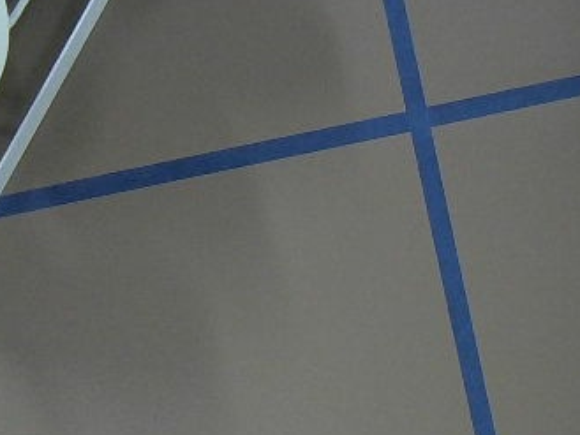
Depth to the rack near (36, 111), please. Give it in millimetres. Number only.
401
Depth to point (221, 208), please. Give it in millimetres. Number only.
398
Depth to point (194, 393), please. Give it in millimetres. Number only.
391
